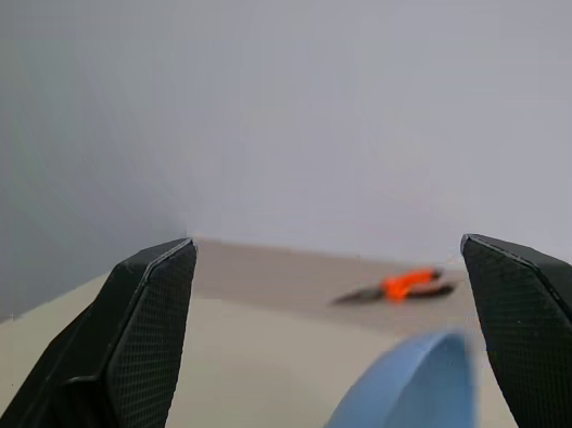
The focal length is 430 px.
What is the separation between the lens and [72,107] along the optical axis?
34.11 inches

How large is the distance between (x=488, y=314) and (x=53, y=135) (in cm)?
100.0

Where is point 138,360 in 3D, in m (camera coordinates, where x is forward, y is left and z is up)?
(0.065, 0.023, -0.023)

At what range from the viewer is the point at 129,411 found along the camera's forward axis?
6.2 cm

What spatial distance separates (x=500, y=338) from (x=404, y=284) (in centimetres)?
50.3

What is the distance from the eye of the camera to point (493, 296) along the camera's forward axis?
8.6 cm

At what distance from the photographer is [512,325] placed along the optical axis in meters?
0.078

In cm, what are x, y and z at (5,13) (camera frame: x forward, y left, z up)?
(86.1, 55.8, 40.0)

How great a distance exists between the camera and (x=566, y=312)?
2.52 inches

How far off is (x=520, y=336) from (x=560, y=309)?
0.012 m

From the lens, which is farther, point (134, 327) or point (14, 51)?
point (14, 51)

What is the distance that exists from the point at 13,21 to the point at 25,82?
0.383 ft

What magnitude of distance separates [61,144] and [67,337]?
97.4 cm

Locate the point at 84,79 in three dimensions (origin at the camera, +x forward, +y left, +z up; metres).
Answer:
(0.836, 0.391, 0.261)

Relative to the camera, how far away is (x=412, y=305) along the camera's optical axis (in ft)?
1.730

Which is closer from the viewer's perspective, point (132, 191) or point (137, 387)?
point (137, 387)

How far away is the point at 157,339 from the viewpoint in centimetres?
7.3

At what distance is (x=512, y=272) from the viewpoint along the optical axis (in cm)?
7.7

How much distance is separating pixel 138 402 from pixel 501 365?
0.067m

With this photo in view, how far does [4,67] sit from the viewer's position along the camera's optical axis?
90.7 centimetres
